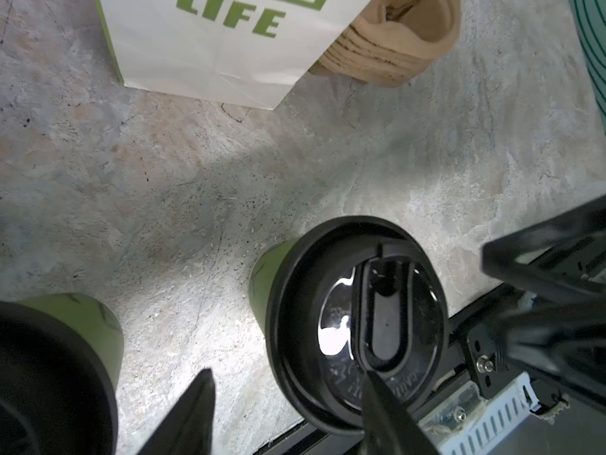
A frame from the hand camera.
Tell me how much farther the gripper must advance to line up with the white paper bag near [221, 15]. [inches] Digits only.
3.6
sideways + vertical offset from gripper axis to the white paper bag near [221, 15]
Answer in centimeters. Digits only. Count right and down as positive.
-2.7, -10.1
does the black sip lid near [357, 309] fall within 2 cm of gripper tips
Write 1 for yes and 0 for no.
0
